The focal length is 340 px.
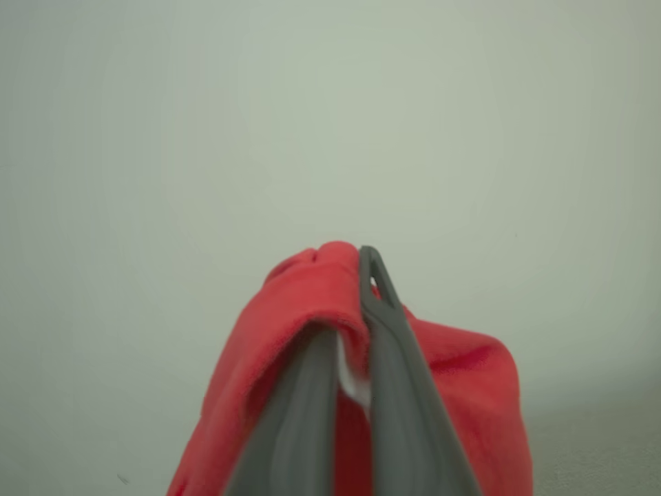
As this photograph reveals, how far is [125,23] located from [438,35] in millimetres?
559

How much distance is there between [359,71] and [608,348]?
791 mm

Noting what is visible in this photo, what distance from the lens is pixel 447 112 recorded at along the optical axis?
2.135 feet

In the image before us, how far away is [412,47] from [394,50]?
34 mm

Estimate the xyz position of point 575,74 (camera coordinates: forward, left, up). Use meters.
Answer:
(0.642, -0.462, 0.328)

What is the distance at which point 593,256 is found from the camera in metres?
0.692

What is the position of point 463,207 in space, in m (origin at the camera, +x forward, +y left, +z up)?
(0.676, -0.263, 0.079)

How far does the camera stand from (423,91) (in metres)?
0.646

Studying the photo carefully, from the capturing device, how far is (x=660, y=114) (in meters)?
0.653

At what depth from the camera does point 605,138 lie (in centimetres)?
66.0

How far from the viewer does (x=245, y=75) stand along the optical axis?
0.642 meters

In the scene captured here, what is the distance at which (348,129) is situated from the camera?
2.146ft

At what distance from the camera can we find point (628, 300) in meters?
0.705

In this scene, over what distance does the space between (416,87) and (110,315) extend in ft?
2.479

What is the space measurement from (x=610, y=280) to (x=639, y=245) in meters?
0.093

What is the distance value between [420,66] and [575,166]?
363mm

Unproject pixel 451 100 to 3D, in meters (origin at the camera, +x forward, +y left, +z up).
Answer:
(0.648, -0.225, 0.272)

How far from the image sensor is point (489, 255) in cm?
69.1
